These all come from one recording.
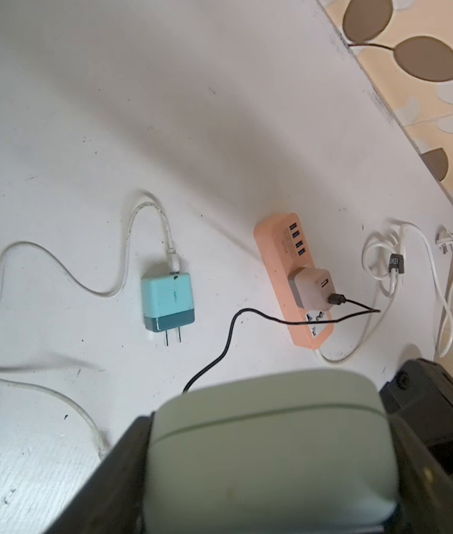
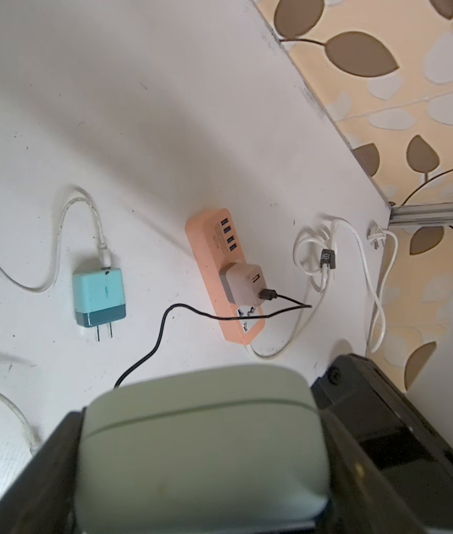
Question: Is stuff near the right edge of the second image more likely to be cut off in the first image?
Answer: Yes.

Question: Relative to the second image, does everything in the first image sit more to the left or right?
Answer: Right.

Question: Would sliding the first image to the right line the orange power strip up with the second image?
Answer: No.

